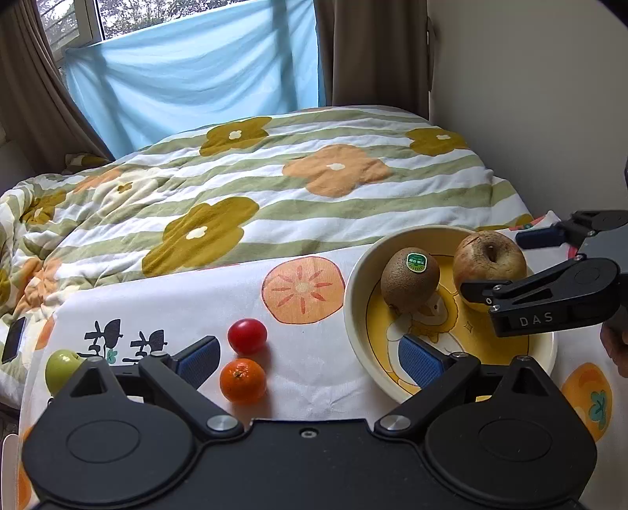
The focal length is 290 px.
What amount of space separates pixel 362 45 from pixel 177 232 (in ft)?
3.658

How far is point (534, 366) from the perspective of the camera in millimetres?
75

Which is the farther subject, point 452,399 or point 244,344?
point 244,344

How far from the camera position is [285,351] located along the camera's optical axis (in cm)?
23.9

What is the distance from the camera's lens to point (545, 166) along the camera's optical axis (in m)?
0.666

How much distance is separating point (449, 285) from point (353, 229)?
365 mm

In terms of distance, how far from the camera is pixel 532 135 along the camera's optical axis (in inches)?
26.91

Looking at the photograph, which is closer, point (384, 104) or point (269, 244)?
point (269, 244)

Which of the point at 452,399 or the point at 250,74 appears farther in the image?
the point at 250,74

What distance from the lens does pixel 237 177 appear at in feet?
2.614

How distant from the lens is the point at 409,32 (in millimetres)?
1013

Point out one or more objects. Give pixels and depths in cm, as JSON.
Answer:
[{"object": "red tomato", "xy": [247, 336], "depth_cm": 22.9}, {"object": "wall", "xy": [530, 98], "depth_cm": 62.9}, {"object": "brown kiwi", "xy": [410, 281], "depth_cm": 23.3}, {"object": "cream bowl", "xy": [353, 283], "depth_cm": 24.3}, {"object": "flowered quilt", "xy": [275, 188], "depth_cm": 73.2}, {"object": "wrinkled apple", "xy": [489, 255], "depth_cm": 21.6}]

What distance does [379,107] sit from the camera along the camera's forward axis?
1151 millimetres

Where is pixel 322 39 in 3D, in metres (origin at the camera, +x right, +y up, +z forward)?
(0.041, 0.998, 1.081)

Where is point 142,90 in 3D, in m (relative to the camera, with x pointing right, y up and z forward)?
(-0.849, 0.842, 1.116)

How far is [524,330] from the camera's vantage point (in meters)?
0.133

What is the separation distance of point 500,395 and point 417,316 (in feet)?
0.612

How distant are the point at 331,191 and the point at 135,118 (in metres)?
1.222
